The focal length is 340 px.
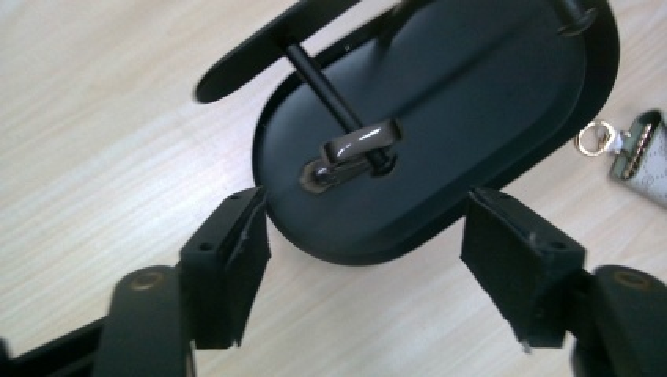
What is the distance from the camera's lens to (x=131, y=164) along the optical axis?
0.250 m

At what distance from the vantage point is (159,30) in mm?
248

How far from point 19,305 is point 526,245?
0.328 m

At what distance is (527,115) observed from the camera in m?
0.278

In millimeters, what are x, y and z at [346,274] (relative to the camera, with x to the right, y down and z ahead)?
(10, 67, 270)

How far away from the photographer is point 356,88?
0.861ft

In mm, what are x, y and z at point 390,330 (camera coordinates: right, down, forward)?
(46, 115, 275)

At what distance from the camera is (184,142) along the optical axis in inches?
9.96

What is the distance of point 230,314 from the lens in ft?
0.238

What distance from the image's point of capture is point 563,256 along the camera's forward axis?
67 mm

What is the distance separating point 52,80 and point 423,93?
0.273m

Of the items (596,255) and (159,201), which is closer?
(159,201)

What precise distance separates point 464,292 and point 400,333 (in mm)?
63

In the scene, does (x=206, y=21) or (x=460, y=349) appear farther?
(x=460, y=349)

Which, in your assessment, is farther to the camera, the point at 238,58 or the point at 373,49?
the point at 373,49

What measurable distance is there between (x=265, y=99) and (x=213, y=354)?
0.199 metres

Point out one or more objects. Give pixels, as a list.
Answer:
- small dark key fob (354, 154)

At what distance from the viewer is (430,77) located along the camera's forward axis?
26.8 cm
